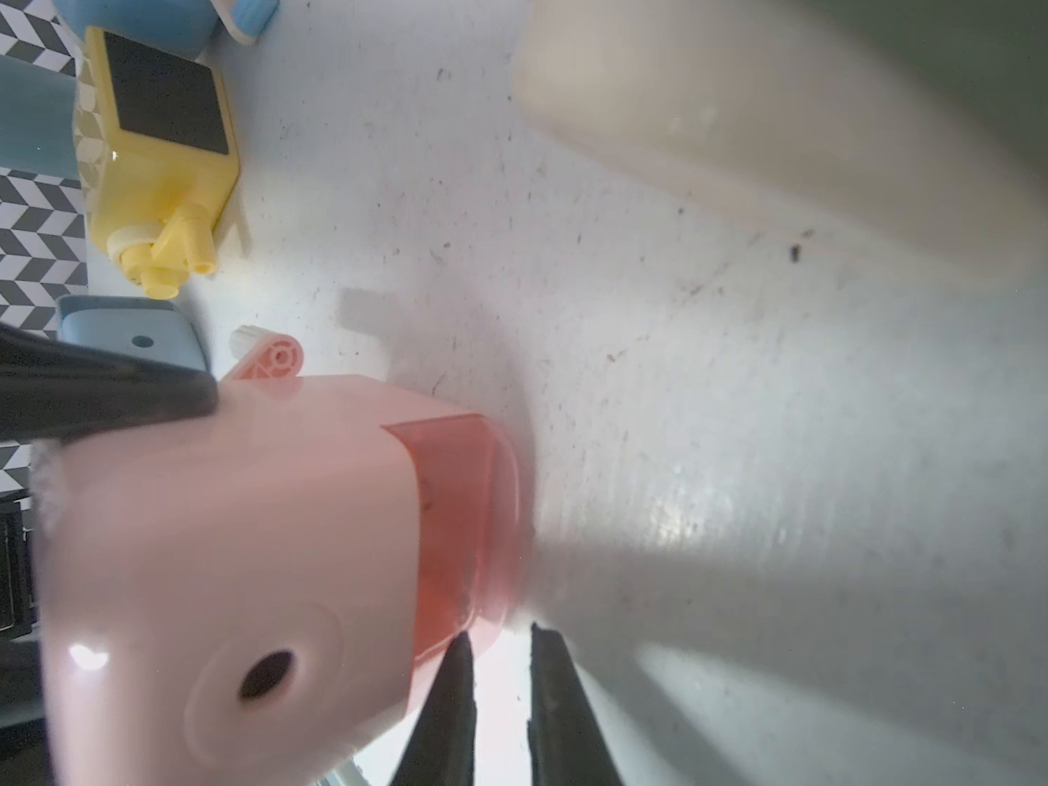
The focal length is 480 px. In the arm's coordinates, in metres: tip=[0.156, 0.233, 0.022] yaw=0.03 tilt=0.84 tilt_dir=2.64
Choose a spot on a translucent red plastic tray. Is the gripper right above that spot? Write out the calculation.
Translucent red plastic tray: pixel (450, 518)
Where the gripper would land: (535, 615)
Error right in the picture ≈ -0.009 m
Error up in the picture ≈ 0.022 m
Picture right, in the arm's axes = (cos(yaw), sin(yaw)) = (cos(0.03), sin(0.03)) = (1.000, 0.030)
Picture up, in the arm's axes = (-sin(yaw), cos(yaw)) = (-0.030, 1.000)
Move = error right * picture right + error up * picture up = -0.009 * (1.000, 0.030) + 0.022 * (-0.030, 1.000) = (-0.010, 0.022) m
Target = tip + move = (0.156, 0.233) + (-0.010, 0.022) = (0.146, 0.255) m
Length of the move = sqrt((-0.010)^2 + 0.022^2) = 0.024 m
Lined up (within 0.02 m)? 0.024 >= 0.02, so no
